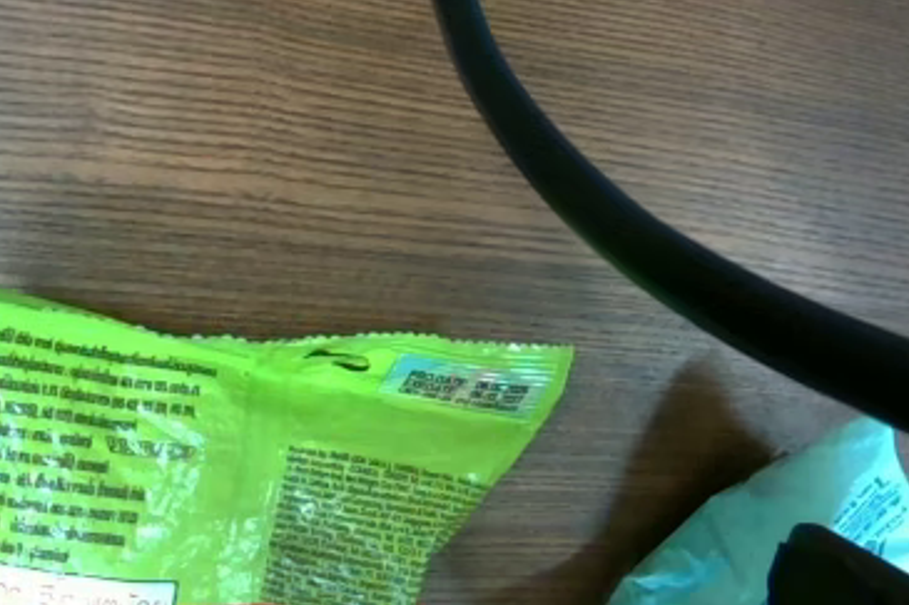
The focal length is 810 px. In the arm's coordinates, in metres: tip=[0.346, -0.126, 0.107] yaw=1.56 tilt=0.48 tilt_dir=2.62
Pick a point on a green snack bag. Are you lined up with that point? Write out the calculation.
Green snack bag: pixel (217, 486)
Where the gripper would land: (269, 418)
Offset right in the image ≈ -0.012 m
Offset up in the image ≈ -0.014 m
Image right, in the arm's axes = (cos(yaw), sin(yaw)) = (cos(1.56), sin(1.56)) = (0.011, 1.000)
Image up, in the arm's axes = (-sin(yaw), cos(yaw)) = (-1.000, 0.011)
Move = offset right · image right + offset up · image up = -0.012 · (0.011, 1.000) + (-0.014) · (-1.000, 0.011) = (0.014, -0.012) m
New position = tip + move = (0.346, -0.126) + (0.014, -0.012) = (0.360, -0.138) m
Length of the move = √(0.014² + (-0.012)²) = 0.018 m
Lined up (within 0.02 m)? 0.018 < 0.02, so yes
